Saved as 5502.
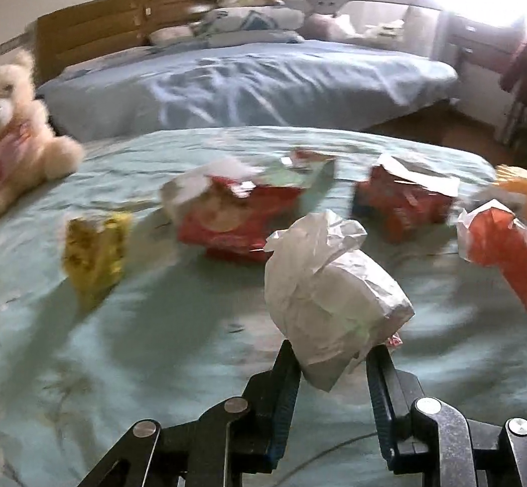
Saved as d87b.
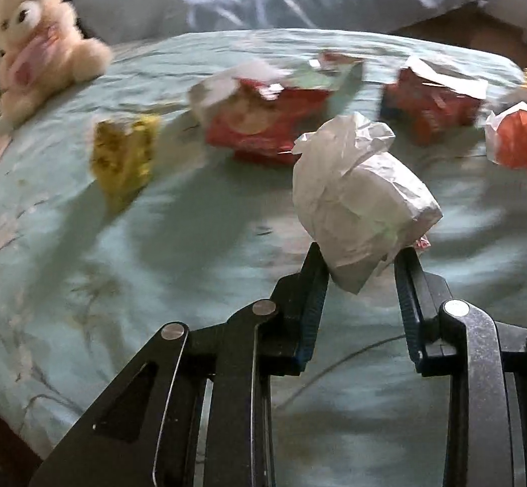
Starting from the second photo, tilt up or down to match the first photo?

up

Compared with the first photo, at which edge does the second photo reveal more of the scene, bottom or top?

bottom

